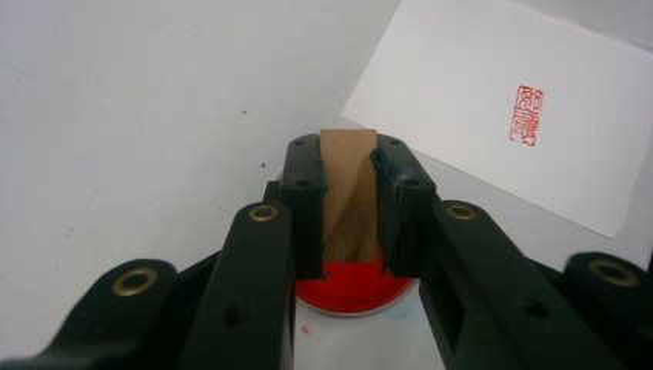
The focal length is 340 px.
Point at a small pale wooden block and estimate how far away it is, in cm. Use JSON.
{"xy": [347, 145], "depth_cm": 10.3}
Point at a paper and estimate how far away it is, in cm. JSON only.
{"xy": [488, 73], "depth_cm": 18.2}
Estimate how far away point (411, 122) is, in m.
0.178
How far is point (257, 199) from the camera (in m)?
0.172
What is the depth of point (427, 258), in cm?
8.4
